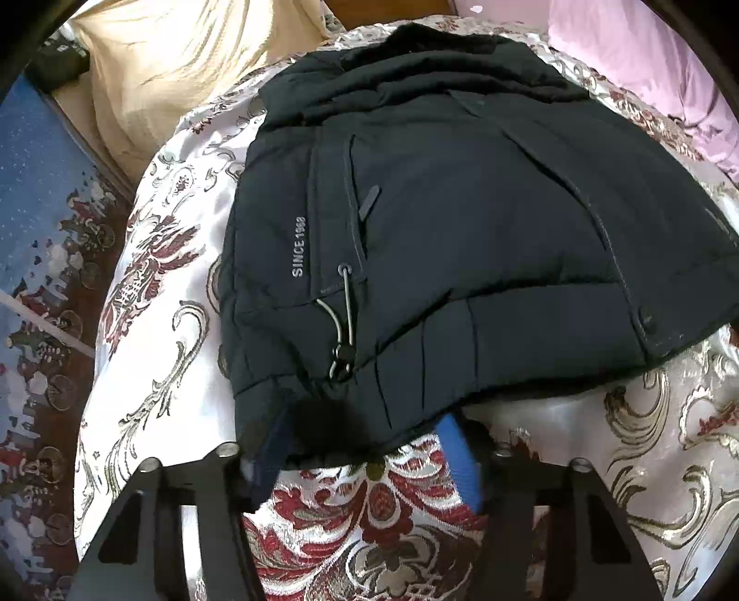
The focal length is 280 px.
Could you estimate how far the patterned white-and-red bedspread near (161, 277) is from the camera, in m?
approximately 0.19 metres

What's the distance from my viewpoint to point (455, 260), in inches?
approximately 5 inches

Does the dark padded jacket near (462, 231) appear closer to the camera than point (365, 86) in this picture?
yes

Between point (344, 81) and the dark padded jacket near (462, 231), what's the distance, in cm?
approximately 29 centimetres

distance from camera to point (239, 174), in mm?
approximately 269 millimetres

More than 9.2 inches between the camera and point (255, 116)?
yes

